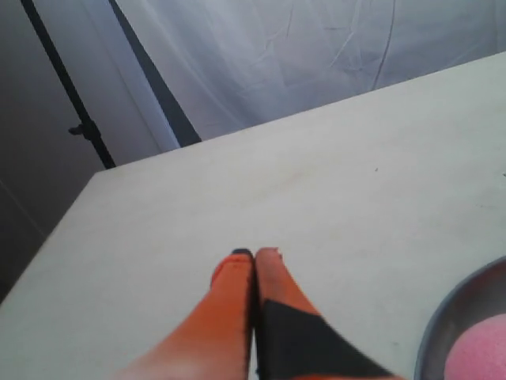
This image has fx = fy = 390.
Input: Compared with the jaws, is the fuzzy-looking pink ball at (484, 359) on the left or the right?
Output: right
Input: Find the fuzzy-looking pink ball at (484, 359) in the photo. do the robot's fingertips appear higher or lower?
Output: higher
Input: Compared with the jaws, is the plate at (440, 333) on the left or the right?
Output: right
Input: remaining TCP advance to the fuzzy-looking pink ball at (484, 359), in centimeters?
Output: 7 centimeters
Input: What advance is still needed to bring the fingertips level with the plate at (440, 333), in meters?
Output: 0.11 meters
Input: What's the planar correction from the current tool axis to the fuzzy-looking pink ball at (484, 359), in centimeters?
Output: 13 centimeters right; 10 centimeters down
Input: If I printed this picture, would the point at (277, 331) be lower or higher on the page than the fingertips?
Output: lower
